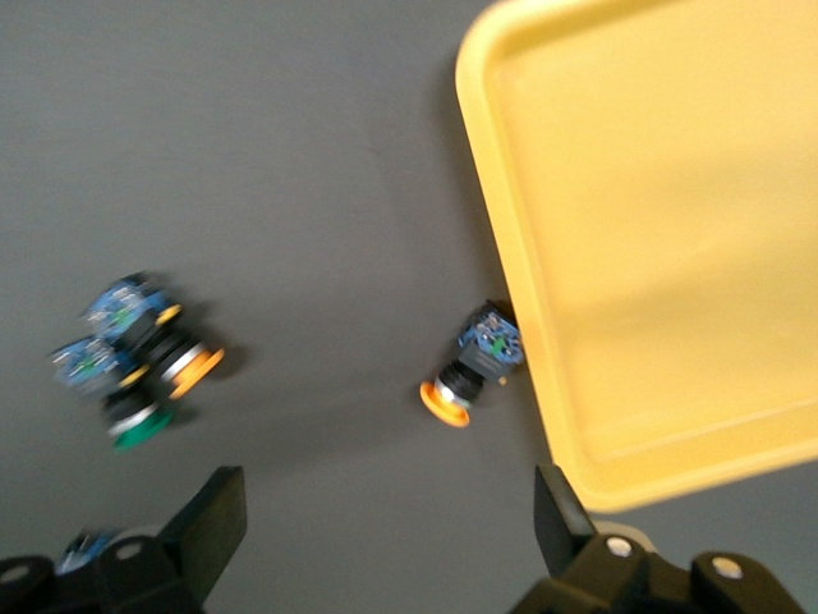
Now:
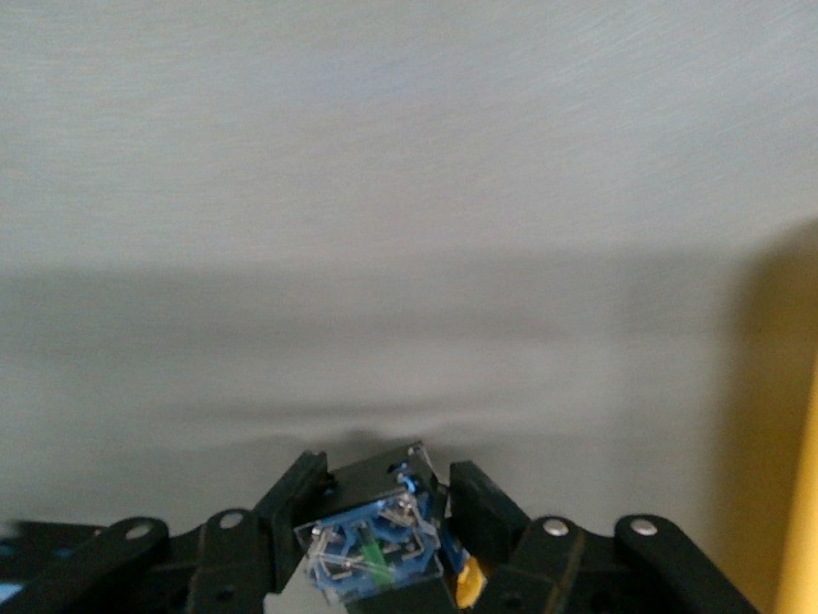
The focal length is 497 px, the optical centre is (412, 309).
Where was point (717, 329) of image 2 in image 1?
[421, 121]
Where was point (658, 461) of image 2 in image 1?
[418, 213]
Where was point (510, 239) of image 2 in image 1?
[280, 102]
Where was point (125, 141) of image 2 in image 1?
[63, 107]
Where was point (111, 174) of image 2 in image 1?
[63, 127]
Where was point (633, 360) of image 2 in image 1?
[378, 154]
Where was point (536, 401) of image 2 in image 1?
[330, 194]
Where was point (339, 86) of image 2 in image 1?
[157, 43]
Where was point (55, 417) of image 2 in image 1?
[82, 269]
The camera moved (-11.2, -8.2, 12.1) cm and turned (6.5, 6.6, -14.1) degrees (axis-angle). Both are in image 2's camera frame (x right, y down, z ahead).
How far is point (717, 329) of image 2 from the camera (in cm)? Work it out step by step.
In image 1: (421, 121)
Lens distortion: small
Corrected for the turn = (421, 121) rotated by (-6.5, -6.6, 14.1) degrees = (402, 183)
Parallax in x = 402 − 717 = -315 px
Pixels from centre = 402 − 412 = -10 px
Depth = (focal length × move right − pixels from centre × move ahead) ÷ parallax = (497 × (-11.2) − (-10) × 12.1) ÷ (-315) = (-5566.4 − (-121)) ÷ (-315) = -5445.4 ÷ (-315) = 17.3 cm
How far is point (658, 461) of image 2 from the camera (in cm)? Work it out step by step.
In image 1: (418, 213)
Lens distortion: small
Corrected for the turn = (418, 213) rotated by (-6.5, -6.6, 14.1) degrees = (378, 267)
Parallax in x = 378 − 658 = -280 px
Pixels from centre = 378 − 412 = -34 px
Depth = (focal length × move right − pixels from centre × move ahead) ÷ parallax = (497 × (-11.2) − (-34) × 12.1) ÷ (-280) = (-5566.4 − (-411.4)) ÷ (-280) = -5155 ÷ (-280) = 18.4 cm
